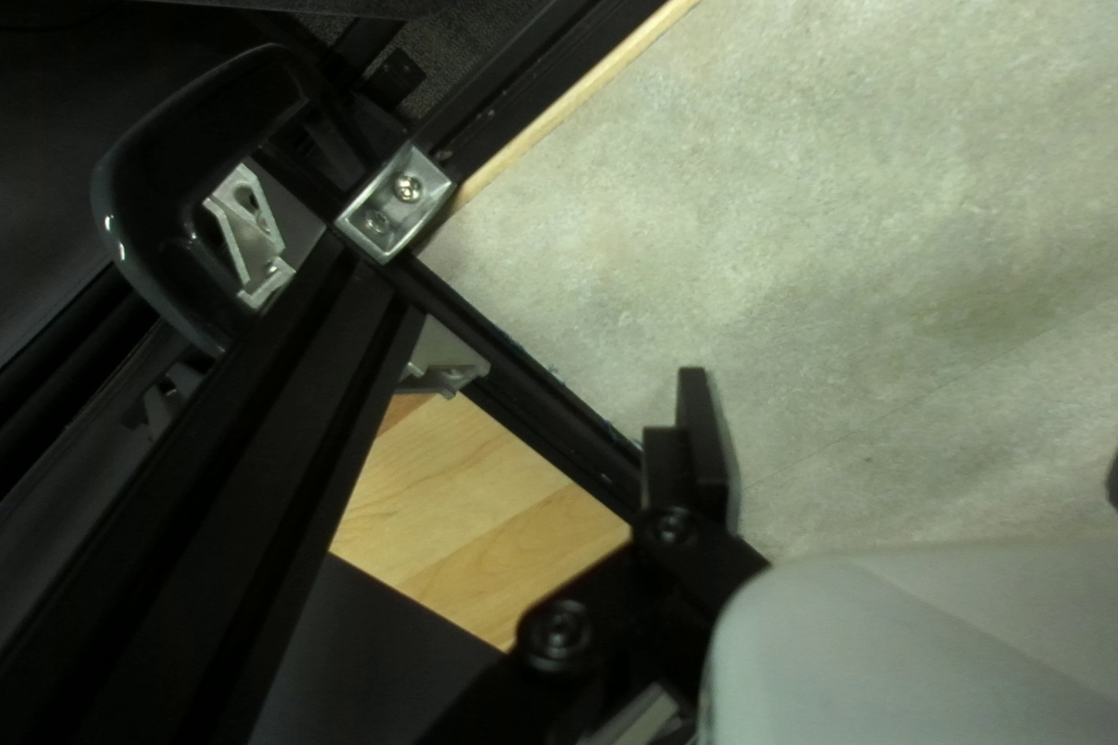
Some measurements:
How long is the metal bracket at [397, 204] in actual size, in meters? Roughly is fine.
0.03 meters

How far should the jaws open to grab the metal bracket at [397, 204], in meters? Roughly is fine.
0.02 meters

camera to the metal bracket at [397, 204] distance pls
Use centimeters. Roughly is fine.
23 centimeters

